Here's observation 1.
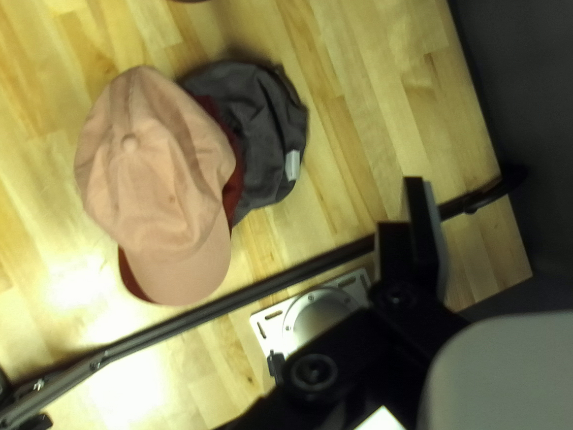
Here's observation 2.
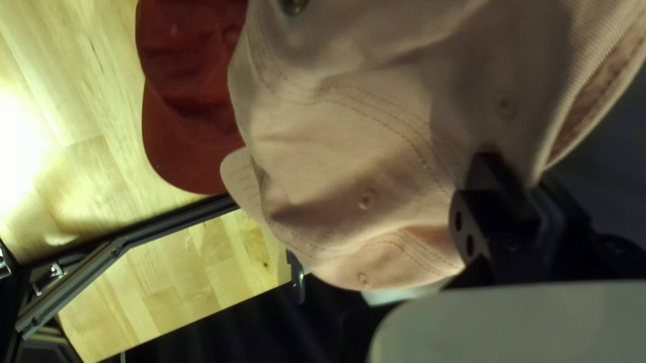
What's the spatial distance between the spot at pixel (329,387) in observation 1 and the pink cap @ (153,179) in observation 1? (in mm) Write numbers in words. Four hundred eighty-nine millimetres
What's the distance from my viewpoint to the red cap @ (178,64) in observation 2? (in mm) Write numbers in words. Four hundred twenty-six millimetres
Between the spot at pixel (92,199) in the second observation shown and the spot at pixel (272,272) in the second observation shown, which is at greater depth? The spot at pixel (272,272) in the second observation shown
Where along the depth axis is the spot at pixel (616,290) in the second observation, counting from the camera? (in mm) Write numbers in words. Seventy-eight millimetres
